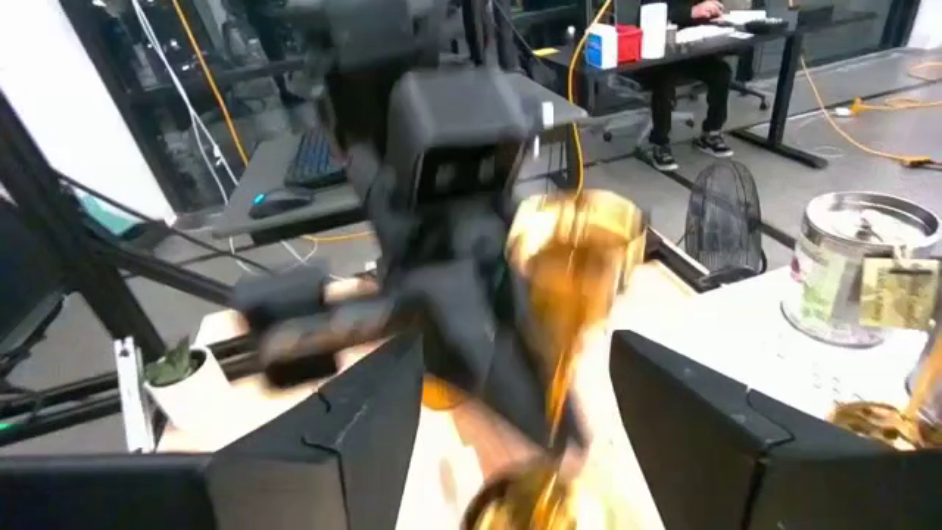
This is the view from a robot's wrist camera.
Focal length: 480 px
hand lateral shift for the silver metal tin @ <861, 225> ... right: 24.9 centimeters
the silver metal tin @ <861, 225> distance along gripper axis ... 22.0 centimeters
